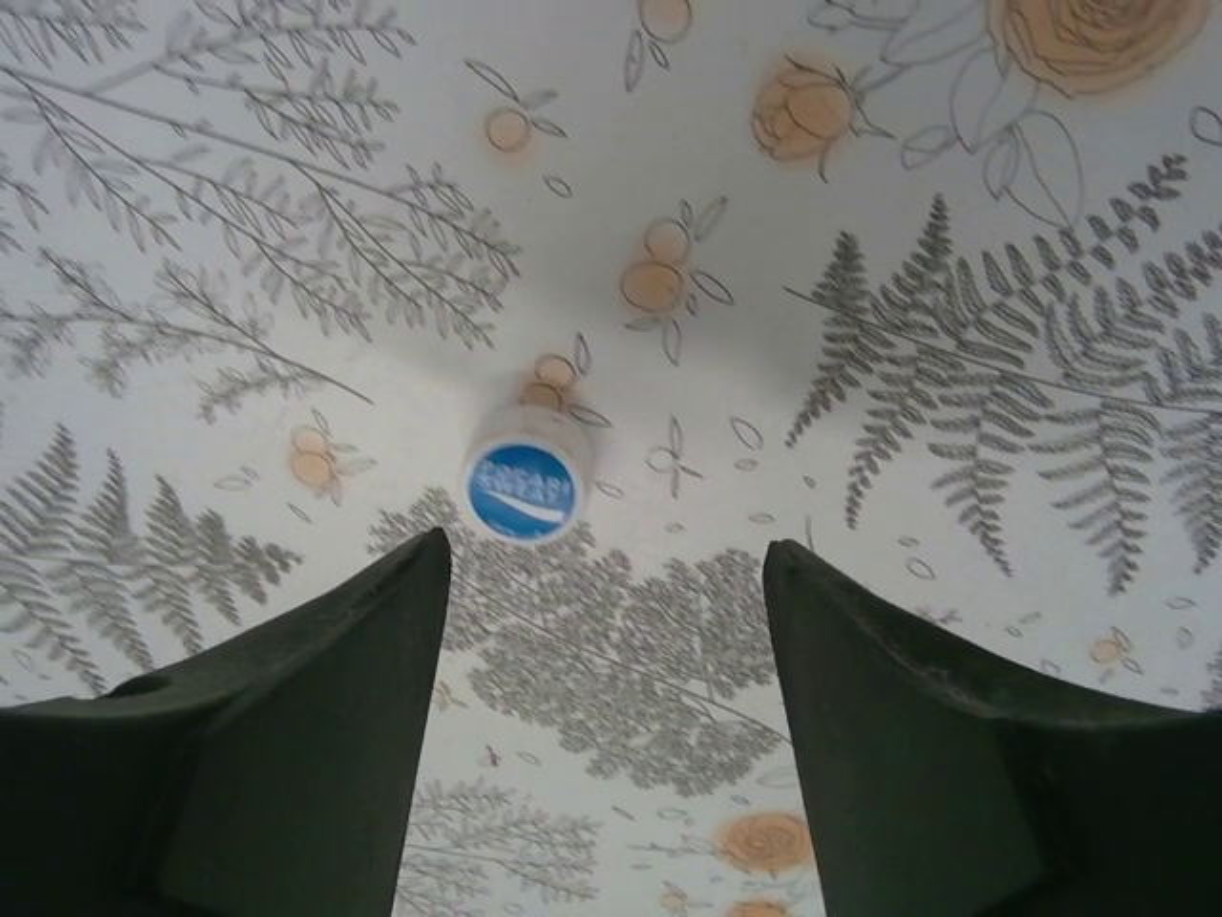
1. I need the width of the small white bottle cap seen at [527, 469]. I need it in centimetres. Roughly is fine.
For the small white bottle cap seen at [527, 469], the width is 3 centimetres.
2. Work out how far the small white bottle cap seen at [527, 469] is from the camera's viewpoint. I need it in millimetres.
From the viewpoint of this photo, the small white bottle cap seen at [527, 469] is 166 millimetres away.
